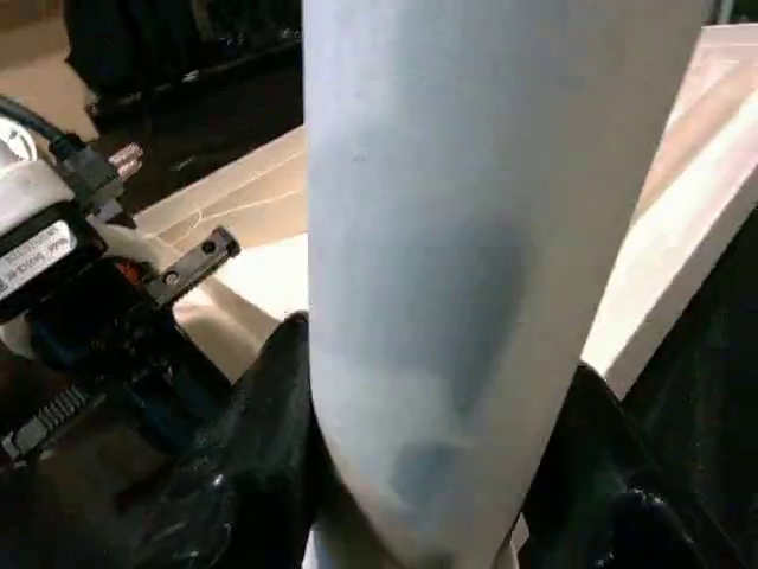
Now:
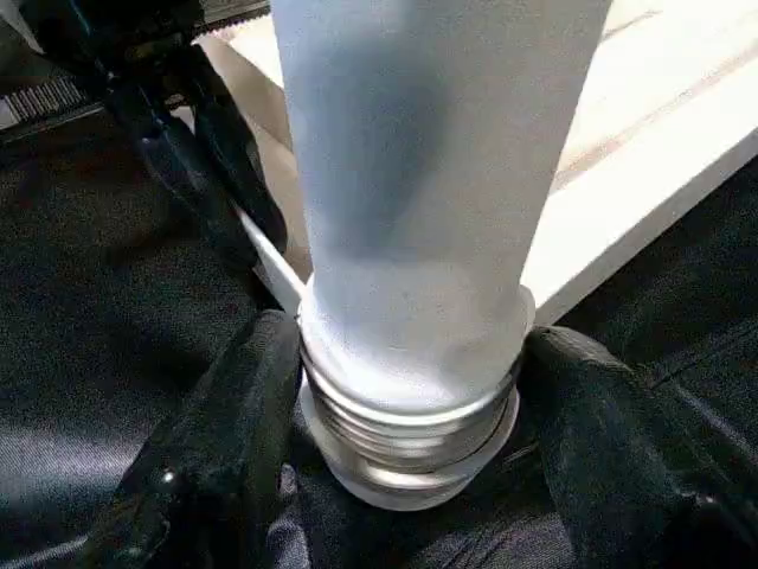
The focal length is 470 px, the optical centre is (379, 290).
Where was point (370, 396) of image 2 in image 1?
out of view
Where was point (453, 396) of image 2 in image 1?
out of view
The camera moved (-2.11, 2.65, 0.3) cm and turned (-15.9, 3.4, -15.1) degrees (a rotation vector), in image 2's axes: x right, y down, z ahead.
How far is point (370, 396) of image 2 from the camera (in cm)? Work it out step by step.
In image 1: out of view, so can't triangulate
Estimated depth ~ 9.2 cm
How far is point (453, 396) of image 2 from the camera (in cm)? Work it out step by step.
In image 1: out of view, so can't triangulate
Estimated depth ~ 9.2 cm
